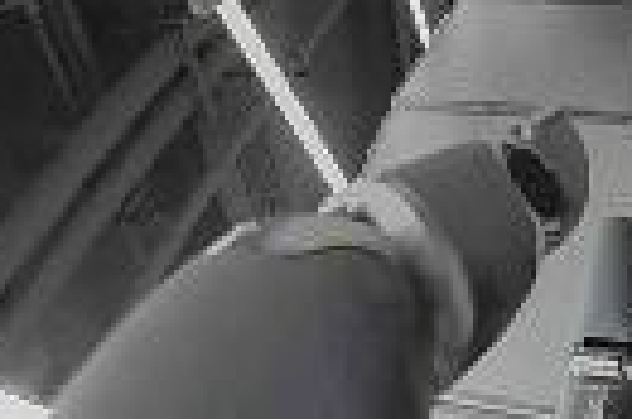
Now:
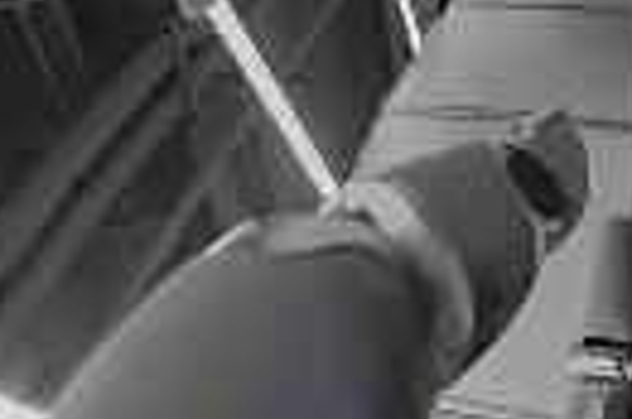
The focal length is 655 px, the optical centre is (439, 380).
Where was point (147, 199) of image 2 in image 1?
[157, 197]
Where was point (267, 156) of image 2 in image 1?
[277, 153]
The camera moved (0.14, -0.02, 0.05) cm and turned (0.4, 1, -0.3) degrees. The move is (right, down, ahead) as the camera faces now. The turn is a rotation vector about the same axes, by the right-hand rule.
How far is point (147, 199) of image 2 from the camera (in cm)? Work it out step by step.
Same point in image 1: (157, 197)
Lens distortion: too large to triangulate
Depth ≈ 313.0 cm
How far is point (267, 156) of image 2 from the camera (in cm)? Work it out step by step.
Same point in image 1: (277, 153)
Lens distortion: too large to triangulate
Depth ≈ 389.2 cm
